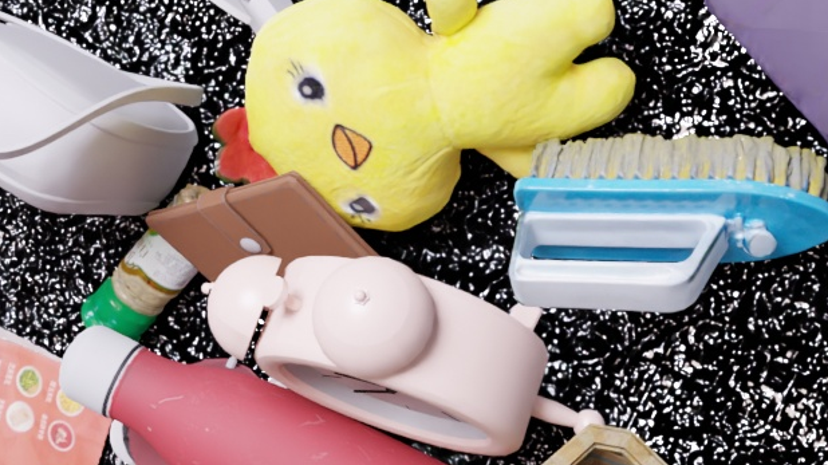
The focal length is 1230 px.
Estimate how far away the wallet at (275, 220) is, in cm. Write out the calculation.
Opposite edges: (146, 217), (376, 252)
Actual size ≈ 12.5 cm
Size in pixels = √((376 - 146)² + (252 - 217)²) = 233 px
Distance = focal length × actual size / size in pixels = 1230 × 12.5 / 233 = 66.0 cm
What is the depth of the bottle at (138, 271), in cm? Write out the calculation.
Opposite edges: (205, 187), (86, 326)
Actual size ≈ 11.0 cm
Size in pixels = √((205 - 86)² + (326 - 187)²) = 183 px
Distance = focal length × actual size / size in pixels = 1230 × 11.0 / 183 = 73.9 cm
